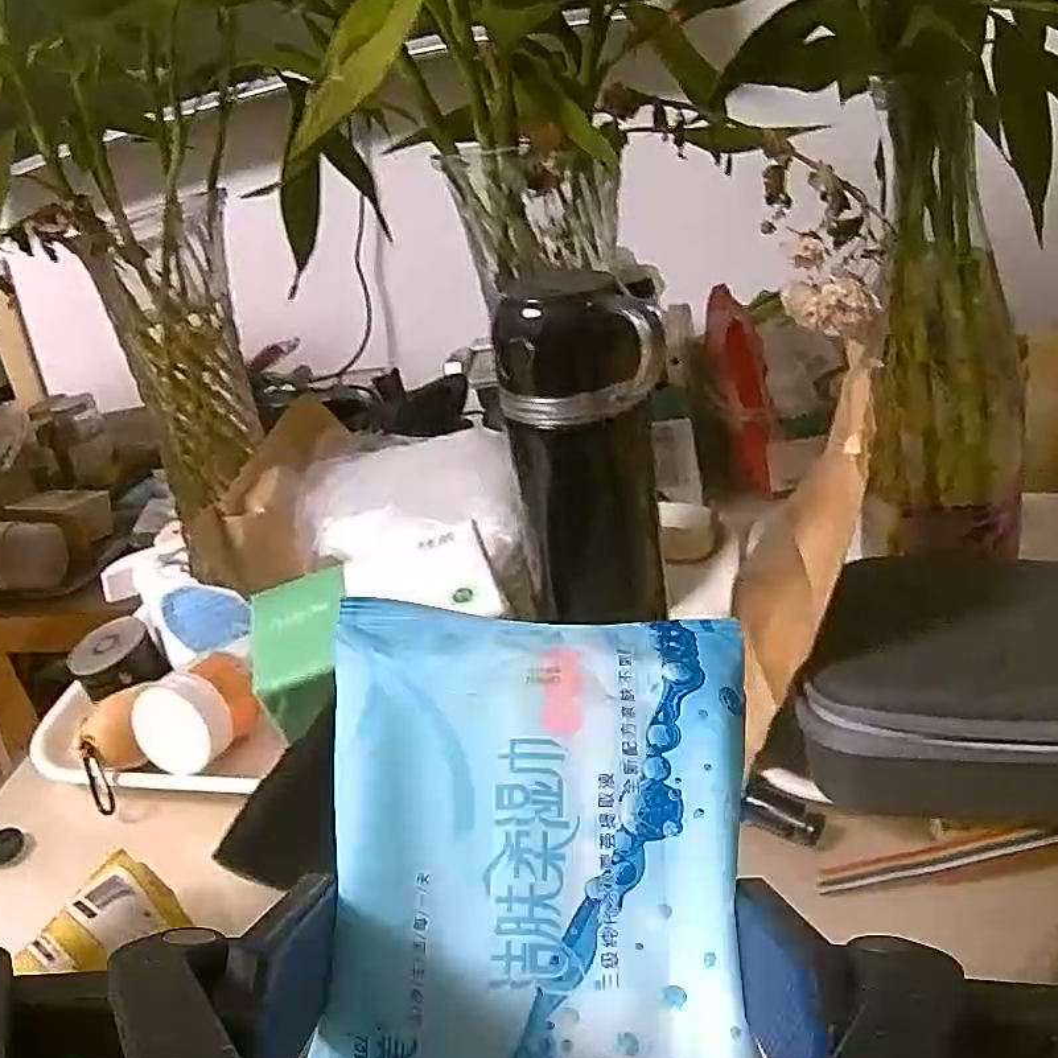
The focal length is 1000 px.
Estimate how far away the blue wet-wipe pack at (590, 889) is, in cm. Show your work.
Real span ≈ 5.4 cm
Opposite edges: (336, 898), (734, 884)
Span in the image = √((734 - 336)² + (898 - 884)²) = 398 px
Depth = focal length · real span / span in the image = 1000 · 5.4 / 398 = 13.6 cm
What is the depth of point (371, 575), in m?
0.524
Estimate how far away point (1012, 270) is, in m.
0.880
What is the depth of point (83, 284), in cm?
117.0
